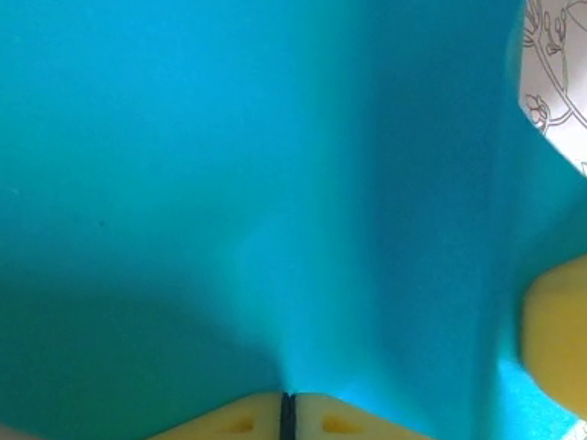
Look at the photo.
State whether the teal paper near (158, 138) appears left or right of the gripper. left
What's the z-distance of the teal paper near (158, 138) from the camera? 2.8 inches
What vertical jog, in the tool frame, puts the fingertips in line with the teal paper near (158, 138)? up by 1.9 inches
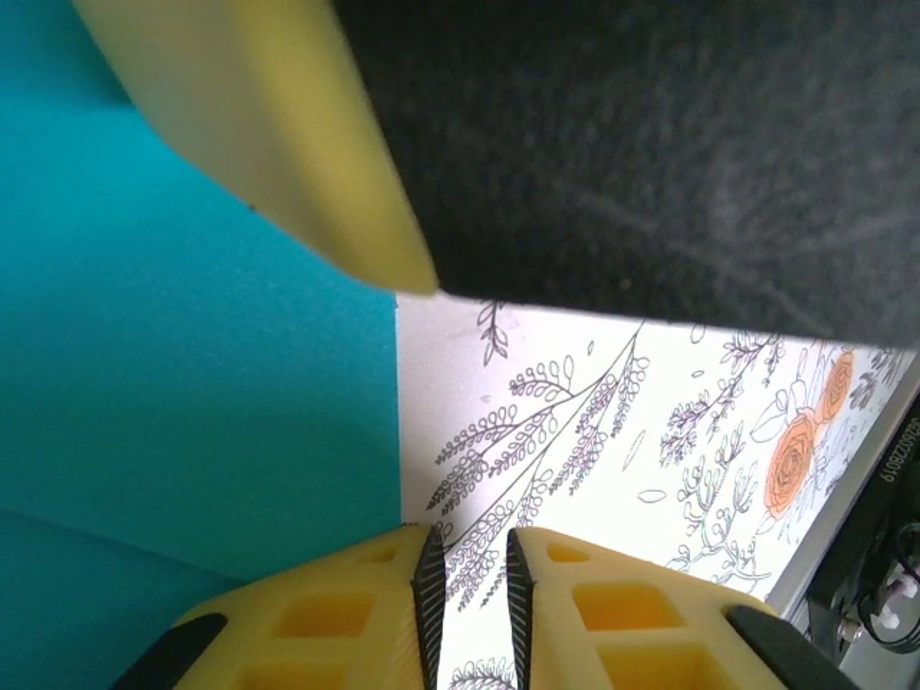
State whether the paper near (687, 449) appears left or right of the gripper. right
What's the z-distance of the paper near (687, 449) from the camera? 5.8 inches
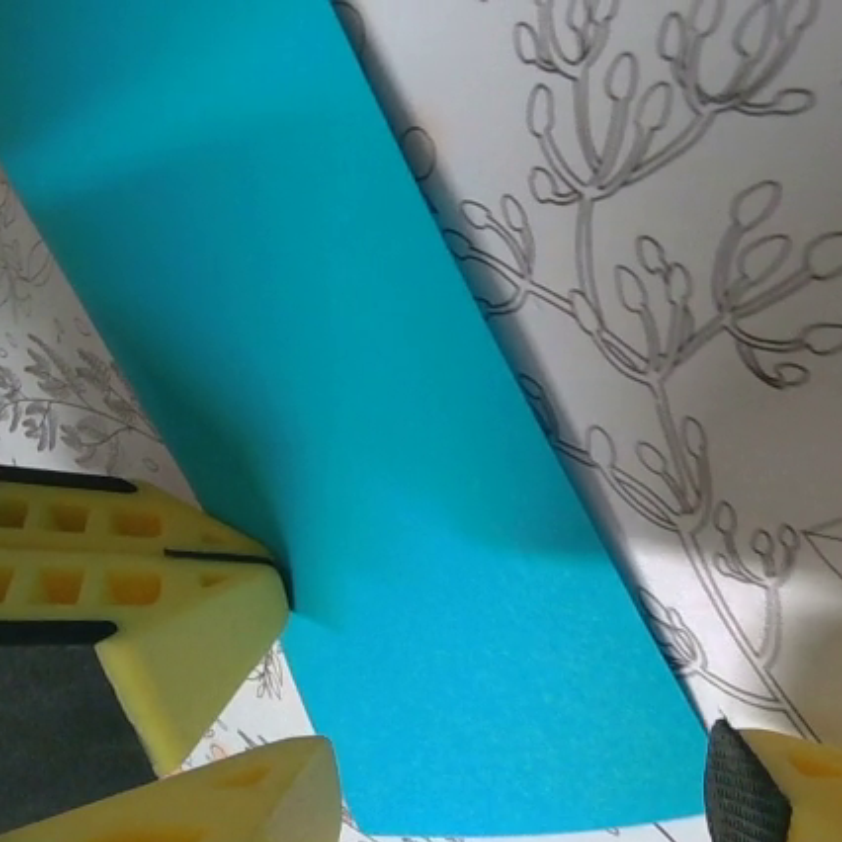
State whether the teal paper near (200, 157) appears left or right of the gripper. left
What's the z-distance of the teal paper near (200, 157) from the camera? 5.2 inches
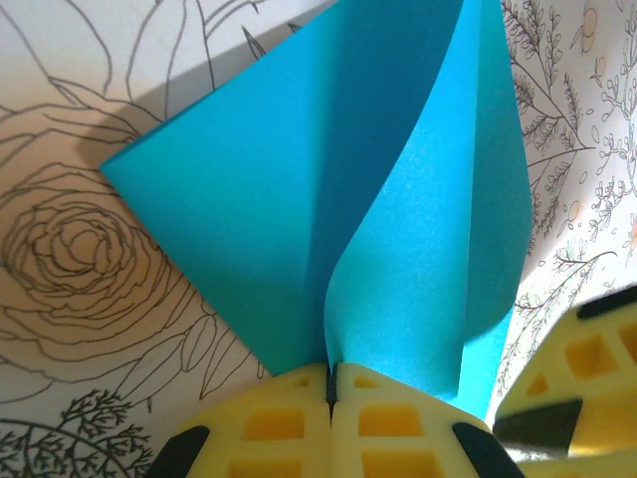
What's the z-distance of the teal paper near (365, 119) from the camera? 2.9 inches
